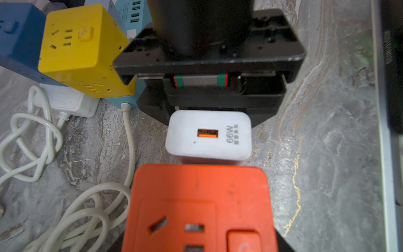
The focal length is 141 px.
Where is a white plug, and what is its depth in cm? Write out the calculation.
Location: (208, 135)
Edge pixels: (166, 136), (251, 138)
Apparent size = sqrt((251 - 166)**2 + (138 - 136)**2) = 85 px
Actual size ~ 4.7 cm
Depth = focal length * actual size / apparent size = 141 * 4.7 / 85 = 7.8 cm
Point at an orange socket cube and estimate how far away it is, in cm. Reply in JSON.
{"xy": [199, 196], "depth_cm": 5.9}
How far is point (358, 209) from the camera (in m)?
0.141
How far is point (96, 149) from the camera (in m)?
0.197
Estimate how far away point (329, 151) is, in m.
0.157
